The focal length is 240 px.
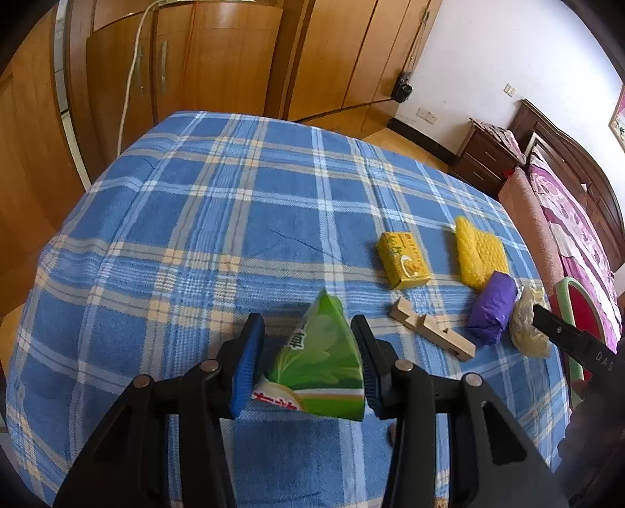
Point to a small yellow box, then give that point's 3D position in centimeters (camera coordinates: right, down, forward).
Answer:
[402, 260], at (6.4, 0.2, 15.6)

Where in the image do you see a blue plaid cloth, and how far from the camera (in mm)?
[218,219], 160 mm

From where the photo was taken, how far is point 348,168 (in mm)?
237

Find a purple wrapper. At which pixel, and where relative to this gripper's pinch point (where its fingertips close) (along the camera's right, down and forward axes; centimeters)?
[493, 308], offset (14.1, 0.3, 1.1)

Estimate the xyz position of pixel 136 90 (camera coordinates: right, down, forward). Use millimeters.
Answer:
(-445, -432, 381)

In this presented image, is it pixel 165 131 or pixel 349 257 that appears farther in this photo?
pixel 165 131

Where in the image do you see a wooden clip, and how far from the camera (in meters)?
(432,335), 0.139 meters

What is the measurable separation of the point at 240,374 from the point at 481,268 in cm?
21.5

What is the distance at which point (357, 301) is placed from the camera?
148 mm

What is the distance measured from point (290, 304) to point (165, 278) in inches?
3.03

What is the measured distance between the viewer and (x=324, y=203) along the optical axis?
0.195 metres

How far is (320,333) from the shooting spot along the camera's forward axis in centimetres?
8.4

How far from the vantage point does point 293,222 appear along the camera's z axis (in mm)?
175

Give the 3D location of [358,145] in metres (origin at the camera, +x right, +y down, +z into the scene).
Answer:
(0.063, -0.145, 0.280)

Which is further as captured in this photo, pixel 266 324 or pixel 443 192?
pixel 443 192

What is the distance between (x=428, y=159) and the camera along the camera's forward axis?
1.705 meters

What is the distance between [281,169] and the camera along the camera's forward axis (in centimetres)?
21.1

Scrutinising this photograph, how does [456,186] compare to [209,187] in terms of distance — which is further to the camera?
[456,186]

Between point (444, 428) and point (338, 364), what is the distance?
0.109 meters

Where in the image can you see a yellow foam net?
(479, 255)

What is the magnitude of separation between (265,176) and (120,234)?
0.129 m

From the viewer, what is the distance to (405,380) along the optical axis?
2.73 inches

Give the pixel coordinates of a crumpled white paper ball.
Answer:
(527, 327)
